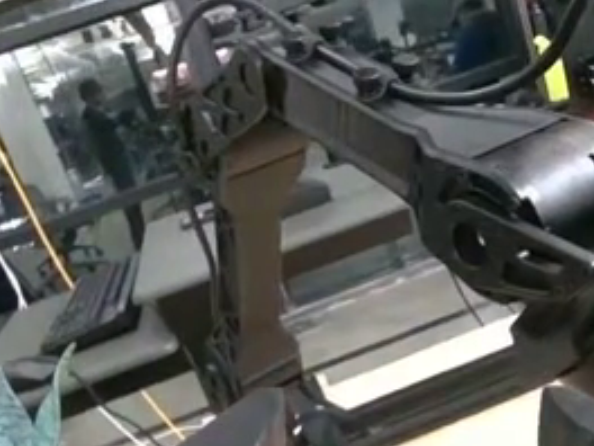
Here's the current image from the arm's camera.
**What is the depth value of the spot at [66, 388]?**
1011 mm

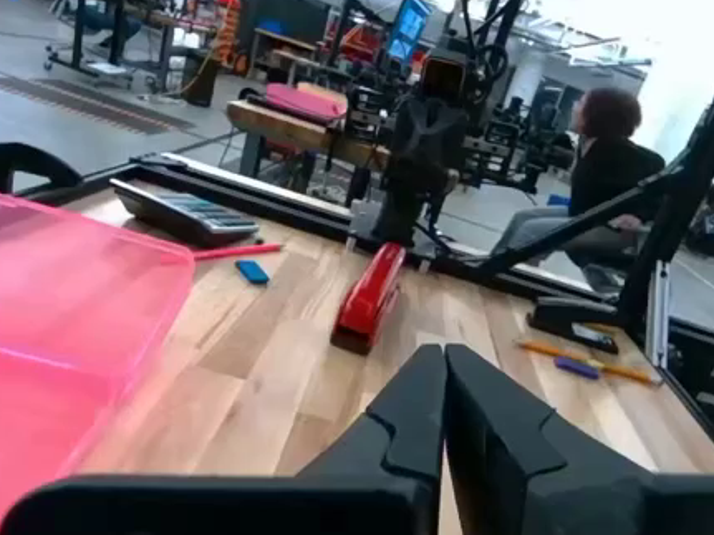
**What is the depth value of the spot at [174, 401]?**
368 mm

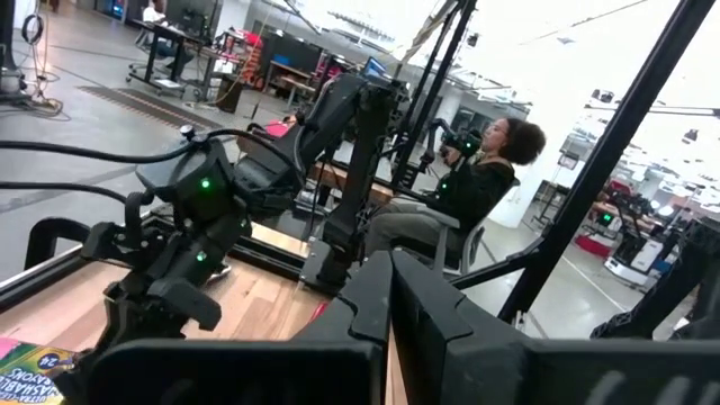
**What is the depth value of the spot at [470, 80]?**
4807 mm

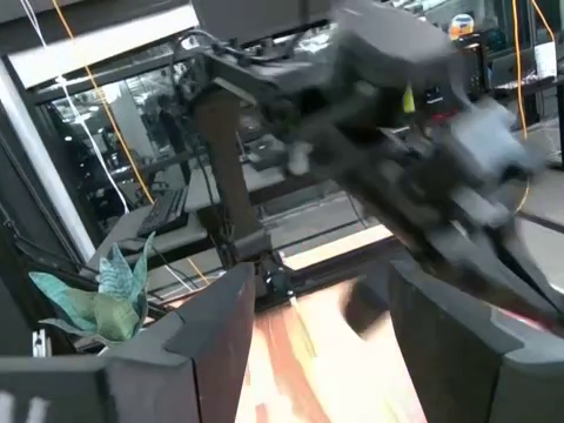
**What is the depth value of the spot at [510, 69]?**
2426 mm

